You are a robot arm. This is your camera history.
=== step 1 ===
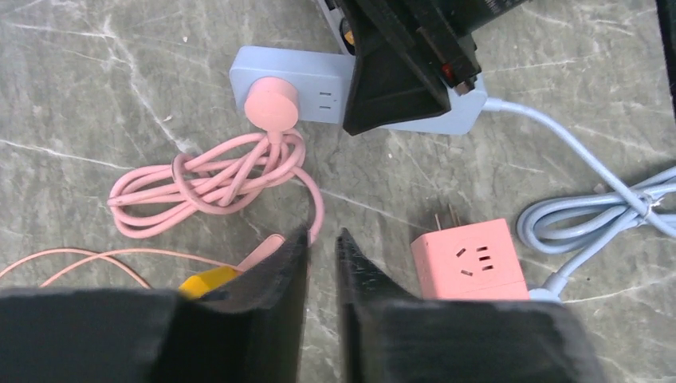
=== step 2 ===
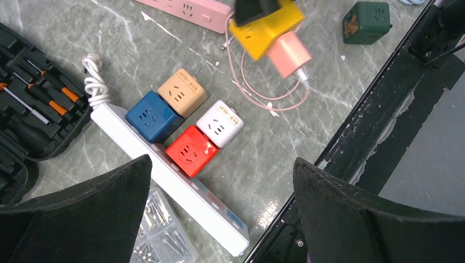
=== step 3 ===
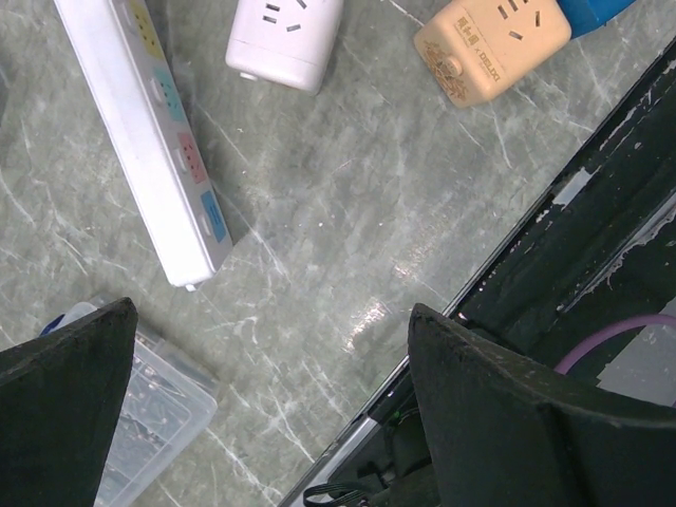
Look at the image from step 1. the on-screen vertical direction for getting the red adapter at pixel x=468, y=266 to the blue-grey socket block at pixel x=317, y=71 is up
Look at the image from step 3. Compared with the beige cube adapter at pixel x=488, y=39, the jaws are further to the left in the image.
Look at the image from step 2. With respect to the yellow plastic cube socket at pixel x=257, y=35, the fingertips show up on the left side of the frame.
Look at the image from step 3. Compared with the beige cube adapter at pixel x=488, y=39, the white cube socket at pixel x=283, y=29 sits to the left in the photo.
